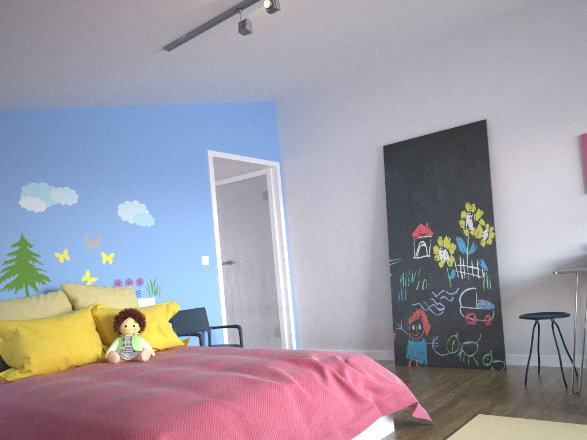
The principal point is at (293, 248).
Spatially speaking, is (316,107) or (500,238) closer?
(500,238)

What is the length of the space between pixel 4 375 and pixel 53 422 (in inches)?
38.0

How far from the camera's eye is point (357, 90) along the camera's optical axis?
4.98 metres

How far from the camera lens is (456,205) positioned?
4.27 meters

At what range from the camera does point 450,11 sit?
3.63 metres

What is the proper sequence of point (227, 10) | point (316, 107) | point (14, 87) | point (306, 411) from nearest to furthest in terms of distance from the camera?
point (306, 411) < point (227, 10) < point (14, 87) < point (316, 107)

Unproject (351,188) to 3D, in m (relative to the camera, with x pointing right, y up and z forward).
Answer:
(0.57, 0.59, 5.04)

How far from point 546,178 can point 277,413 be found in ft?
9.90

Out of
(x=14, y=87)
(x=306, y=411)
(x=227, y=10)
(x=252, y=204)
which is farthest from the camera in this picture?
(x=252, y=204)

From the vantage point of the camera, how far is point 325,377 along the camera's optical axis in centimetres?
236

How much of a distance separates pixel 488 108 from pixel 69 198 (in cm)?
337

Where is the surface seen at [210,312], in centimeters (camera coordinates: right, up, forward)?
(-75, -59, 461)

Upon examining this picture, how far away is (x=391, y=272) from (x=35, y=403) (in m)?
3.16

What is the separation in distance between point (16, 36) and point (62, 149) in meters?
1.50

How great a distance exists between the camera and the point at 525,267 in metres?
4.03

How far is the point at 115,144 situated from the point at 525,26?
337 cm

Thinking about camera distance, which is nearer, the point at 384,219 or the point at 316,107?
the point at 384,219

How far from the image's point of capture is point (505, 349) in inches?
163

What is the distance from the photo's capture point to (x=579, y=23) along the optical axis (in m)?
3.76

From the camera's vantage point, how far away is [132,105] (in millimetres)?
4157

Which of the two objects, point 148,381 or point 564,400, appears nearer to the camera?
point 148,381

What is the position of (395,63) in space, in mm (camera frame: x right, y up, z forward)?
(944, 1715, 4712)

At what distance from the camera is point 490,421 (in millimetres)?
2722
